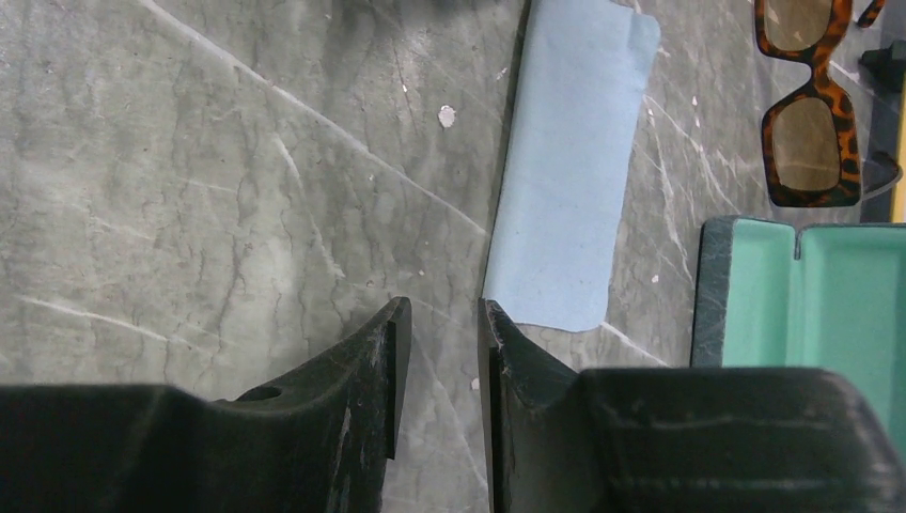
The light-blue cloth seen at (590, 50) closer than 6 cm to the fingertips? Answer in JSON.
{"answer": false}

